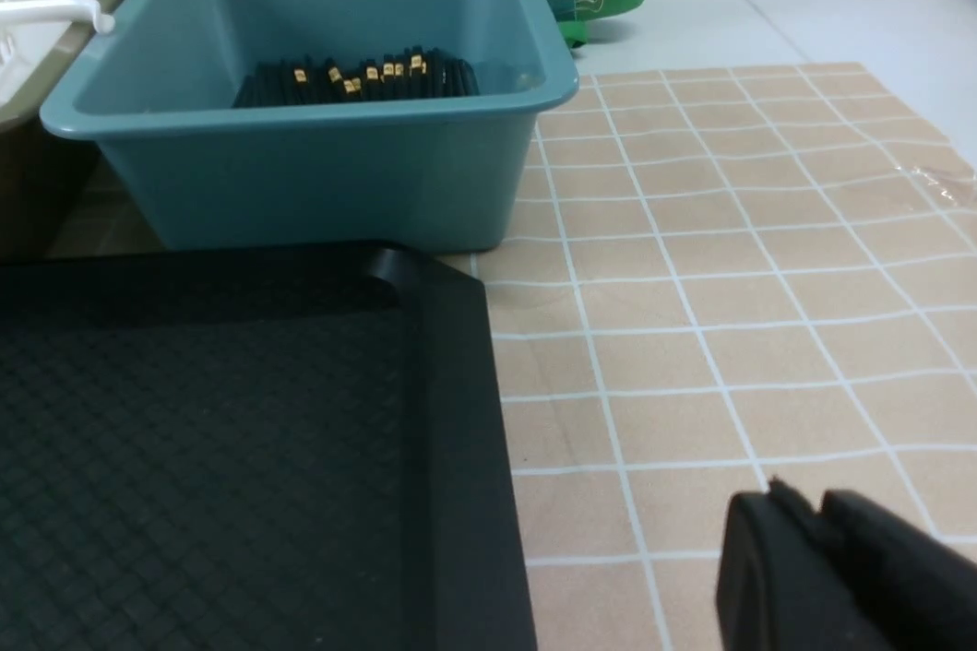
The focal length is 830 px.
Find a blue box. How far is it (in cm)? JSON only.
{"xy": [313, 162], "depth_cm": 36.4}
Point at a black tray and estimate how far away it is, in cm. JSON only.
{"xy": [157, 430], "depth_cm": 31.8}
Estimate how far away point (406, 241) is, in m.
0.41
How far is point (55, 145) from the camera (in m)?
0.42
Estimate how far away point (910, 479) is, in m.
0.30
